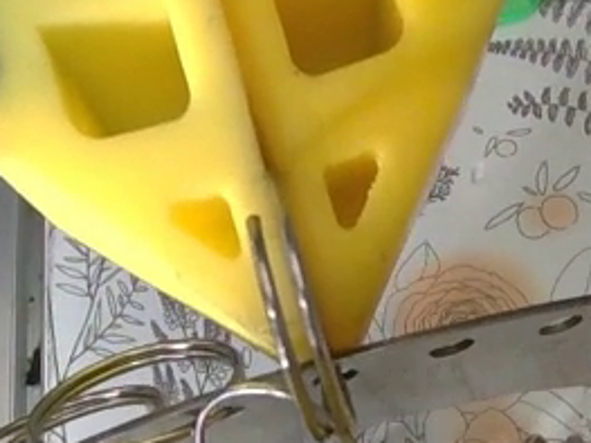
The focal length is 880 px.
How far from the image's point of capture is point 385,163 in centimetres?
7.5

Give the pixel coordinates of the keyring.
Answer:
[585, 342]

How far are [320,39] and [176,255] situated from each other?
2.4 cm

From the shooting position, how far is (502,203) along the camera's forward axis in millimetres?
244

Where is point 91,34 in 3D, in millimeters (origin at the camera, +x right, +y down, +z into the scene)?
(-17, -15, 73)

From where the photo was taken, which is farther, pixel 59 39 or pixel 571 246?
pixel 571 246

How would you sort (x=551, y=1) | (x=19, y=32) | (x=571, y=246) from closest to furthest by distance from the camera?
(x=19, y=32) < (x=571, y=246) < (x=551, y=1)

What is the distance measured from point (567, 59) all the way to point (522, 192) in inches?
1.87

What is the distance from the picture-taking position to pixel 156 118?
0.268 feet

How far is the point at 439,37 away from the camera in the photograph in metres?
0.074

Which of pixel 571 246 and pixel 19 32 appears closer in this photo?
pixel 19 32

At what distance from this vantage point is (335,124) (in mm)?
74

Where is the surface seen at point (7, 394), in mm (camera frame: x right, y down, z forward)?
(-78, 47, 240)

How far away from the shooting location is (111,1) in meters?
0.071

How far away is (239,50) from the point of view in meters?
0.073

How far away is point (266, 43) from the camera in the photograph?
7.3 centimetres

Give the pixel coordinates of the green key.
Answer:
(515, 10)

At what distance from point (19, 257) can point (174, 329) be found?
0.056 meters

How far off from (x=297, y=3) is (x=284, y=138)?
0.013 m
